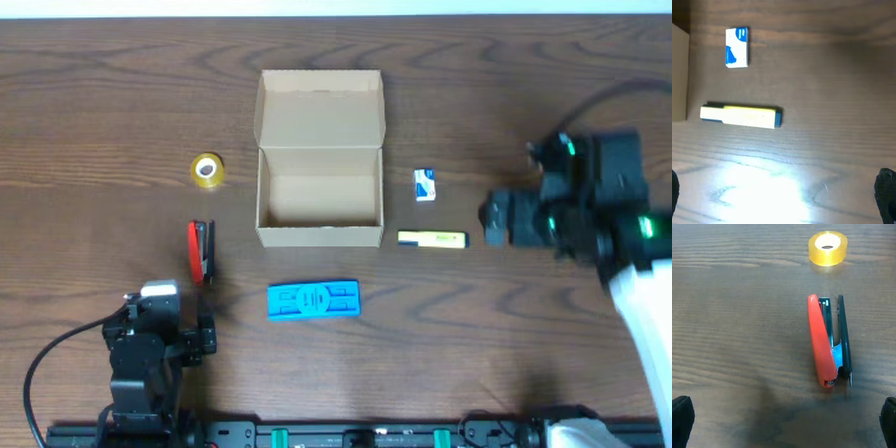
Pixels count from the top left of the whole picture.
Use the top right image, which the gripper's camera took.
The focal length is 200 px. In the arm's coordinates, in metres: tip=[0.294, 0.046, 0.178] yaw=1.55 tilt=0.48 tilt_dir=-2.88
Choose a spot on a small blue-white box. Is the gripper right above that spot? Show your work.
Small blue-white box: pixel (738, 47)
Going straight down, the gripper lands at: (795, 139)
Offset right in the picture ≈ -0.079 m
Offset up in the picture ≈ 0.128 m
Picture right, in the arm's axes = (cos(yaw), sin(yaw)) = (cos(1.55), sin(1.55)) = (0.021, 1.000)
Picture up, in the arm's axes = (-sin(yaw), cos(yaw)) = (-1.000, 0.021)
Move = offset right × picture right + offset up × picture up = -0.079 × (0.021, 1.000) + 0.128 × (-1.000, 0.021) = (-0.130, -0.076) m
Target = tip + move = (0.294, 0.046) + (-0.130, -0.076) = (0.164, -0.030) m
Length of the move = √((-0.130)² + (-0.076)²) = 0.151 m
Lined up (within 0.02 m)? 0.151 ≥ 0.02, so no
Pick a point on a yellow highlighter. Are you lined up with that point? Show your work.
Yellow highlighter: pixel (741, 116)
Going straight down, the gripper lands at: (795, 139)
Offset right in the picture ≈ -0.075 m
Offset up in the picture ≈ 0.031 m
Picture right, in the arm's axes = (cos(yaw), sin(yaw)) = (cos(1.55), sin(1.55)) = (0.021, 1.000)
Picture up, in the arm's axes = (-sin(yaw), cos(yaw)) = (-1.000, 0.021)
Move = offset right × picture right + offset up × picture up = -0.075 × (0.021, 1.000) + 0.031 × (-1.000, 0.021) = (-0.033, -0.074) m
Target = tip + move = (0.294, 0.046) + (-0.033, -0.074) = (0.261, -0.028) m
Length of the move = √((-0.033)² + (-0.074)²) = 0.081 m
Lined up (within 0.02 m)? 0.081 ≥ 0.02, so no
